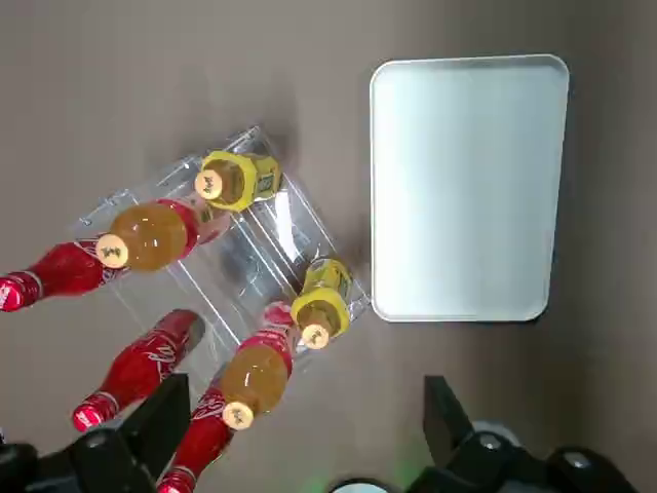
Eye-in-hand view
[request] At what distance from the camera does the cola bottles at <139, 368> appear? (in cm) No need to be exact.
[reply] around 38 cm
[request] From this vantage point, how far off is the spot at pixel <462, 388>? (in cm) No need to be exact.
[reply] around 65 cm
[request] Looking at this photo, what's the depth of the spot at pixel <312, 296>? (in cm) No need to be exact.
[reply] around 46 cm
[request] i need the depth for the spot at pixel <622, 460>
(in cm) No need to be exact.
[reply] around 66 cm
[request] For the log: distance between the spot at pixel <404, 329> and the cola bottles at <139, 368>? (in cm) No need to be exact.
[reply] around 40 cm
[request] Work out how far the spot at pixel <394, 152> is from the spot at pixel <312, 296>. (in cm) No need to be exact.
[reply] around 26 cm
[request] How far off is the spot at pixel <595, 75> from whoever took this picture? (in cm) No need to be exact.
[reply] around 54 cm
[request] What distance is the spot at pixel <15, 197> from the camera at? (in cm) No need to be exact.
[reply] around 63 cm
